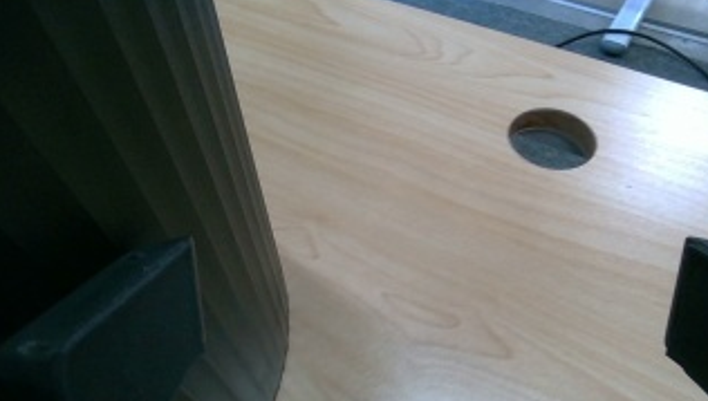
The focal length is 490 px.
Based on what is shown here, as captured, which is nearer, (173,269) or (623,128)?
(173,269)

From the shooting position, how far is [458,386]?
191 mm

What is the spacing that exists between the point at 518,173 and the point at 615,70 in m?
0.117

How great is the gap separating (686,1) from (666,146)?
5.193 feet

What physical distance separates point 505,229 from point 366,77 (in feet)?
0.462

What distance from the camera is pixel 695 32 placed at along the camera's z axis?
53.66 inches

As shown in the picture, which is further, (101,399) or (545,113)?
(545,113)

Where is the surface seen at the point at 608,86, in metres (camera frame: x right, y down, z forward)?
(0.160, -0.072, 0.298)

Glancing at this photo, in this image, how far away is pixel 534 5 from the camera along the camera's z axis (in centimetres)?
149.6

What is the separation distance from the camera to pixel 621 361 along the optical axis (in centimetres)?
19.0

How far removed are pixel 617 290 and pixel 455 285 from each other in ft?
0.239

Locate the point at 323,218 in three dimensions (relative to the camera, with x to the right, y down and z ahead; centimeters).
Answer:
(-1.5, 0.9, 25.0)

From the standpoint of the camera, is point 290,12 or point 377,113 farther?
point 290,12

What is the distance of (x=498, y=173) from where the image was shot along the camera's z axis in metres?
0.259

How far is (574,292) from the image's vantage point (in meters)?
0.212

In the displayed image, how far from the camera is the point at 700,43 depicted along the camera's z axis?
1.329 m

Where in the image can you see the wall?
(137, 126)

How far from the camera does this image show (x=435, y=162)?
0.267 m
